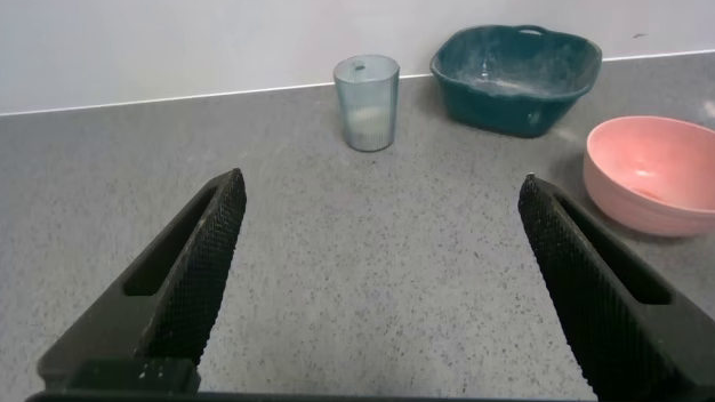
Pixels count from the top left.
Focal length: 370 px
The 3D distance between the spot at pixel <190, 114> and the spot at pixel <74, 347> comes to 65 centimetres.
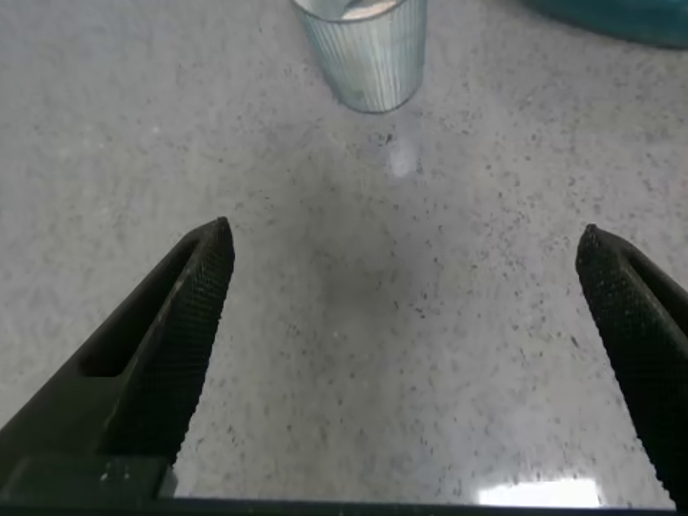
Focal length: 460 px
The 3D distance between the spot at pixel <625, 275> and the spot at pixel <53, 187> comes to 42 centimetres.
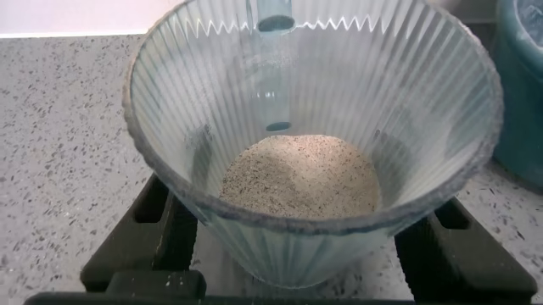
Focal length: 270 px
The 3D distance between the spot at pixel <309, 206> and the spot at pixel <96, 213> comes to 13 centimetres.
